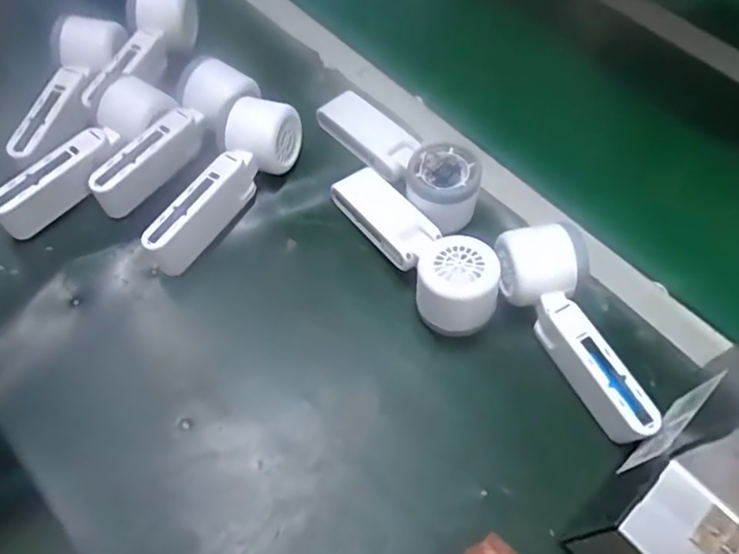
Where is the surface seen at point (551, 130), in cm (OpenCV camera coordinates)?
(20.0, -16.1, 63.4)

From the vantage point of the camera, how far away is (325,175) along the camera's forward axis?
0.49 metres

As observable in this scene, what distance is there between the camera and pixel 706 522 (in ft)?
0.99

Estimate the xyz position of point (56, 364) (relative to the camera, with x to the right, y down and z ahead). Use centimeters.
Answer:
(-21.7, 6.1, 38.9)

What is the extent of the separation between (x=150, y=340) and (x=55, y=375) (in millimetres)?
65

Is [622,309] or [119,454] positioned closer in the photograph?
[119,454]

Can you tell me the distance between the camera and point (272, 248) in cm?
45.6

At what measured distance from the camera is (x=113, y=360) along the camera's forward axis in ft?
1.30

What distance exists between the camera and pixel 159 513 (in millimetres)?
351

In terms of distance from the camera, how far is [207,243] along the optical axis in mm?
441

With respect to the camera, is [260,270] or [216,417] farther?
[260,270]

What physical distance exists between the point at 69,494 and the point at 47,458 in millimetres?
26

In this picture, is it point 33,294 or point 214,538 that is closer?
point 214,538

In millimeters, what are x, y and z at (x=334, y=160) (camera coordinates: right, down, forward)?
(-31, -101, 494)

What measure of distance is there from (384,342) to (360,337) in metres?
0.02

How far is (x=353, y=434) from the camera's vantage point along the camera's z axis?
38.9 cm

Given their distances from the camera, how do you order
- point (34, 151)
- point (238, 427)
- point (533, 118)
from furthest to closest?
point (533, 118)
point (34, 151)
point (238, 427)

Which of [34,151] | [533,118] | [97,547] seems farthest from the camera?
[533,118]

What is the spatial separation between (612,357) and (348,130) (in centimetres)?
27.6

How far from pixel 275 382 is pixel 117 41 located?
33.4 centimetres

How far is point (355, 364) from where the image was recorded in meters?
0.41

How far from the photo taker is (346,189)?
0.47 m

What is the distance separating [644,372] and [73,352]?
0.41 m
